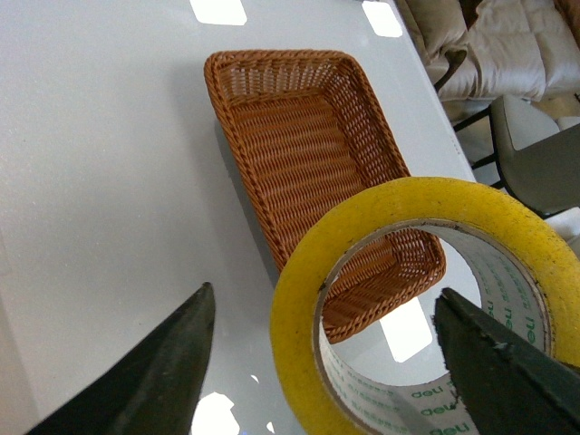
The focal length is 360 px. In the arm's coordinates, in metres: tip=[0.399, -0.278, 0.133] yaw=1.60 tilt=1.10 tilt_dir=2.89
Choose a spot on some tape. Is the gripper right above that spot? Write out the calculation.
Tape: pixel (299, 309)
Where the gripper would land: (291, 311)
Error right in the picture ≈ 0.003 m
Error up in the picture ≈ 0.001 m
Picture right, in the arm's axes = (cos(yaw), sin(yaw)) = (cos(1.60), sin(1.60)) = (-0.029, 1.000)
Picture up, in the arm's axes = (-sin(yaw), cos(yaw)) = (-1.000, -0.029)
Move = error right * picture right + error up * picture up = 0.003 * (-0.029, 1.000) + 0.001 * (-1.000, -0.029) = (-0.001, 0.003) m
New position = tip + move = (0.399, -0.278) + (-0.001, 0.003) = (0.398, -0.275) m
Distance to move = sqrt((-0.001)^2 + 0.003^2) = 0.003 m
Lined up (within 0.02 m)? 0.003 < 0.02, so yes
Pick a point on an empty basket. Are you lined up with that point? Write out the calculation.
Empty basket: pixel (299, 146)
Where the gripper would land: (291, 311)
Error right in the picture ≈ 0.135 m
Error up in the picture ≈ 0.288 m
Picture right, in the arm's axes = (cos(yaw), sin(yaw)) = (cos(1.60), sin(1.60)) = (-0.029, 1.000)
Picture up, in the arm's axes = (-sin(yaw), cos(yaw)) = (-1.000, -0.029)
Move = error right * picture right + error up * picture up = 0.135 * (-0.029, 1.000) + 0.288 * (-1.000, -0.029) = (-0.292, 0.127) m
New position = tip + move = (0.399, -0.278) + (-0.292, 0.127) = (0.107, -0.151) m
Distance to move = sqrt((-0.292)^2 + 0.127^2) = 0.318 m
Lined up (within 0.02 m)? 0.318 >= 0.02, so no
